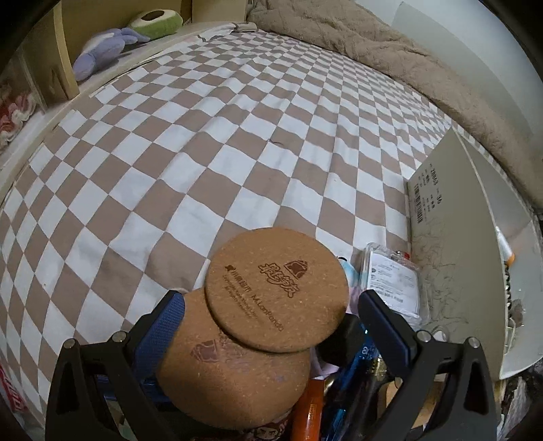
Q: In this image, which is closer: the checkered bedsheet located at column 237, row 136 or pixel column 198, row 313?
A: When the checkered bedsheet located at column 237, row 136 and pixel column 198, row 313 are compared by distance to the camera, the closer is pixel column 198, row 313.
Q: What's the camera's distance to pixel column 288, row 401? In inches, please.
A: The camera is separated from pixel column 288, row 401 by 3.7 inches.
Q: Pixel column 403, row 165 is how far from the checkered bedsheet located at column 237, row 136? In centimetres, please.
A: The distance of the checkered bedsheet located at column 237, row 136 from pixel column 403, row 165 is about 26.6 centimetres.
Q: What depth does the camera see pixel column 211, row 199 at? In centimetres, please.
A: In this image, the depth of pixel column 211, row 199 is roughly 18.1 centimetres.
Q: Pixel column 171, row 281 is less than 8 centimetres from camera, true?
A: no
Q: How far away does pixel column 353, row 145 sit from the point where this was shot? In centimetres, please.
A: The distance from the camera to pixel column 353, row 145 is 27.4 centimetres.
